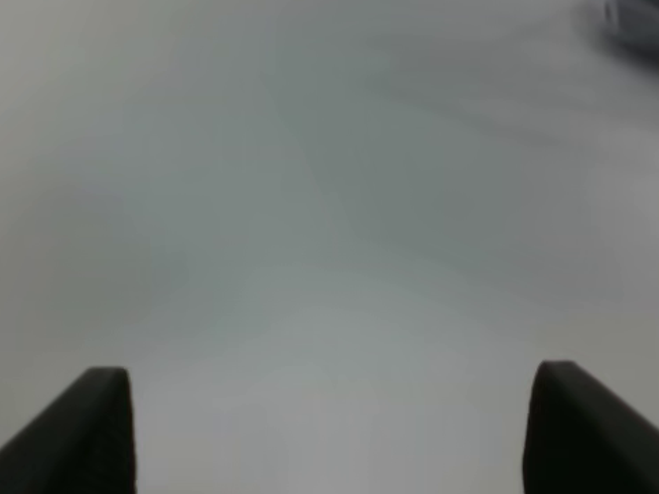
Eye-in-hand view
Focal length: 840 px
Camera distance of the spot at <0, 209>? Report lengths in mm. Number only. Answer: 388
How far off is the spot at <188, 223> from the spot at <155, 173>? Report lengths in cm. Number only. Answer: 4.0
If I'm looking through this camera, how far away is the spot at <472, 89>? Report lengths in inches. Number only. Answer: 18.1
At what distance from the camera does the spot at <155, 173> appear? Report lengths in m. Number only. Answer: 0.407
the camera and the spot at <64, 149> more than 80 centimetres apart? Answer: no
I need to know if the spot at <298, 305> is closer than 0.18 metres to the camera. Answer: no
